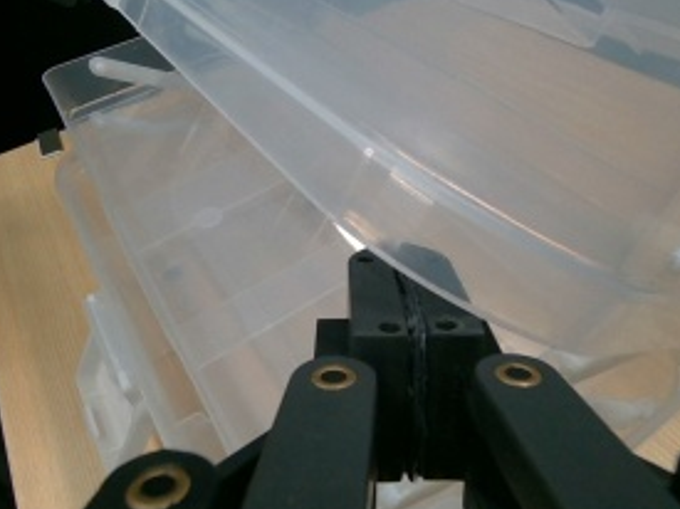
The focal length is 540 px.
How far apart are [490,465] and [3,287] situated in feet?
1.444

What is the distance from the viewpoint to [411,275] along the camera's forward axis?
0.312ft

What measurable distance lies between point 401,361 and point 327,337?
0.014 m

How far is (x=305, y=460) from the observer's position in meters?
0.056

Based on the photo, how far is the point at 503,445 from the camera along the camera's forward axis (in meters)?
0.062

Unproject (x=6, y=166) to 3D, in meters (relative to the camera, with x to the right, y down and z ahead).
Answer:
(-0.329, -0.087, 0.533)

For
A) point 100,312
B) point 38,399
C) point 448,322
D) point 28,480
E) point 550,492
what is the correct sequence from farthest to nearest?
1. point 38,399
2. point 28,480
3. point 100,312
4. point 448,322
5. point 550,492

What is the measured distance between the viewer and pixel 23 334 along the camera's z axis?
377 mm

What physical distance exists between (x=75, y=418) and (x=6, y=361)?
0.259 ft

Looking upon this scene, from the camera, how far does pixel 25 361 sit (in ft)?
1.179

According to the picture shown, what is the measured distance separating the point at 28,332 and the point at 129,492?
379mm

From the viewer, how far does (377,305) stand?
0.285ft

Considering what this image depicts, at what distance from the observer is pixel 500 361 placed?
0.073 metres

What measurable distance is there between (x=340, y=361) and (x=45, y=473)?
301 mm

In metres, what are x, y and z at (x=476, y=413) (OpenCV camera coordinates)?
(0.018, 0.021, 0.071)

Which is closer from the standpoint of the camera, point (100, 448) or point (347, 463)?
point (347, 463)

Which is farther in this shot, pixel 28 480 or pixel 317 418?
pixel 28 480

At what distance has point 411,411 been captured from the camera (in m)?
0.082

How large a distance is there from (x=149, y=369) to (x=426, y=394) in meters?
0.177

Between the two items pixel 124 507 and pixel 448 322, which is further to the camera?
pixel 448 322

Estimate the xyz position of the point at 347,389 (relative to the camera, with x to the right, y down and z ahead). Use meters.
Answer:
(0.001, 0.017, 0.068)

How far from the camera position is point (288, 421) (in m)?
0.062

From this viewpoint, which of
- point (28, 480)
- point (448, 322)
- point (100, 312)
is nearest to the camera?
point (448, 322)
